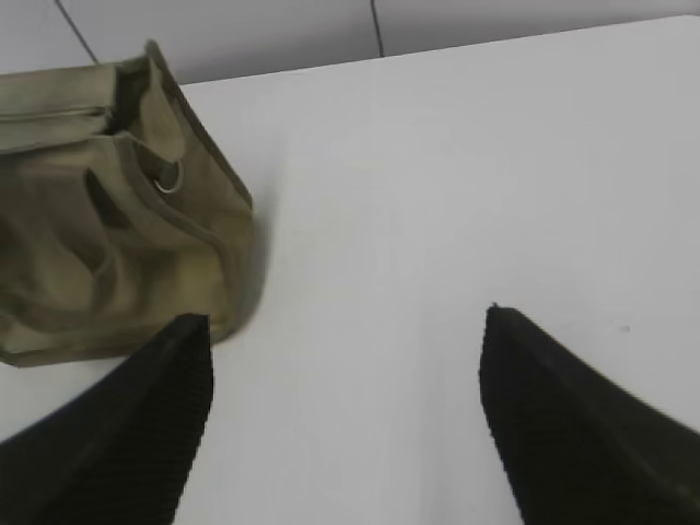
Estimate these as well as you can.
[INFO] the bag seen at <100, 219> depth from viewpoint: 0.36 m
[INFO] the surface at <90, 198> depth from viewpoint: 0.35 m
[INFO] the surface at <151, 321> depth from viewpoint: 0.45 m
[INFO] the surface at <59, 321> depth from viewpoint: 0.42 m
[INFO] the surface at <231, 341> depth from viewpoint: 0.46 m
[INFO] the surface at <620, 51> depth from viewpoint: 0.55 m
